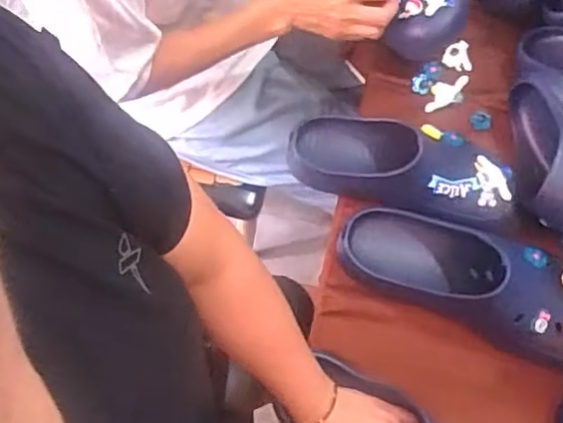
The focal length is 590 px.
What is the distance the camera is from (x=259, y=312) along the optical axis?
0.494 metres

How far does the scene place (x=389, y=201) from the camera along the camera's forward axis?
68.5 centimetres

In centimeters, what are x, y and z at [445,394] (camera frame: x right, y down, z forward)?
(18.5, 20.6, 67.0)

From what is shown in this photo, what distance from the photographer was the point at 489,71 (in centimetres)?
78.7

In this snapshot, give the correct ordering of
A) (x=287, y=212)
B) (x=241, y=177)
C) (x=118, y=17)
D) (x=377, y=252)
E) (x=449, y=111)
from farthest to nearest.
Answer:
(x=287, y=212), (x=241, y=177), (x=449, y=111), (x=377, y=252), (x=118, y=17)

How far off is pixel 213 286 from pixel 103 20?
0.309 meters

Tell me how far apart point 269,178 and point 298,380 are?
414 mm

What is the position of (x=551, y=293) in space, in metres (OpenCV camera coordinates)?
(0.292, 0.089, 0.646)

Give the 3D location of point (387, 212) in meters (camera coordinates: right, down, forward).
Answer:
(0.122, 0.002, 0.684)

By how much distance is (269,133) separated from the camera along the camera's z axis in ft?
2.839

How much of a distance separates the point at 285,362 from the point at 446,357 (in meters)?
0.239

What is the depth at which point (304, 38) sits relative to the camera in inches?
35.83

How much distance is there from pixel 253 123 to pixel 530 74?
374 mm

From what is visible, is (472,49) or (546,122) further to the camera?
(472,49)

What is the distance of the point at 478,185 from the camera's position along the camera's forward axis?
671 mm

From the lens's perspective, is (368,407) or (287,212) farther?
(287,212)

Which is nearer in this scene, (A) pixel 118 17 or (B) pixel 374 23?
(A) pixel 118 17

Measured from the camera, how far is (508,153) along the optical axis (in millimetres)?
779

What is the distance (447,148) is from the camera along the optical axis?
687mm

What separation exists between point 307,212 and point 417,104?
67.9cm

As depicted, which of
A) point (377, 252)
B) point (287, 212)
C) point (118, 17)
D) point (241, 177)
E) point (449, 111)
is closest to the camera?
point (118, 17)

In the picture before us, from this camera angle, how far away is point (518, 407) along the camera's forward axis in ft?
2.170

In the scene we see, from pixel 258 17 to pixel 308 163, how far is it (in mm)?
182
